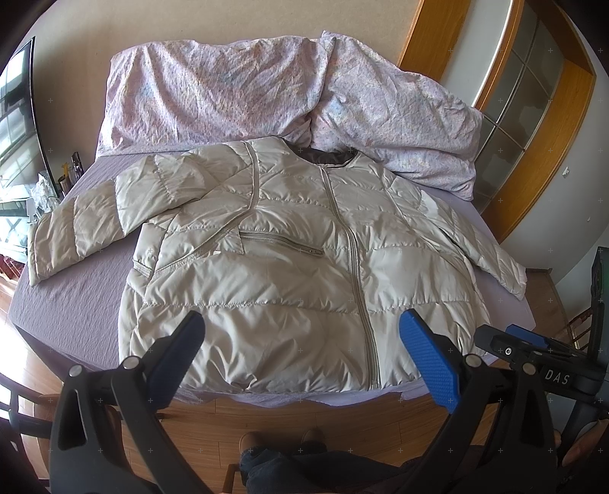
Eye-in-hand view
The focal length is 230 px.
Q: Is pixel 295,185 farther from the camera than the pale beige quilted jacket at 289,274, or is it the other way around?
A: pixel 295,185
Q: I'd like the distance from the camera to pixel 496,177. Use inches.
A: 44.7 inches
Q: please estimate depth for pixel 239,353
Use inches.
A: 7.5 inches
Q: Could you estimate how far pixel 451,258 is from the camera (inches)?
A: 14.3 inches
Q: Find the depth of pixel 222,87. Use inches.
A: 16.2 inches
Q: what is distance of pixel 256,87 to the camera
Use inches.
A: 17.4 inches
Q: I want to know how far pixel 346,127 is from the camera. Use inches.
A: 20.5 inches
